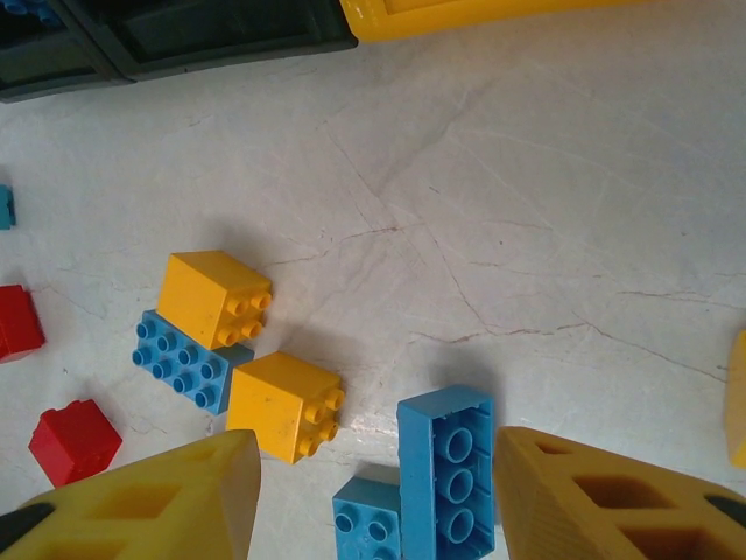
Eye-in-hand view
Query: If the yellow brick at column 286, row 399 tows the blue brick at column 447, row 425 behind it, which way is the pair heading in the image, left or right?
Result: left
Query: Turn the picture a full 360 degrees. Is the yellow brick at column 286, row 399 now to the right or left of the blue brick at column 447, row 425?
Result: left
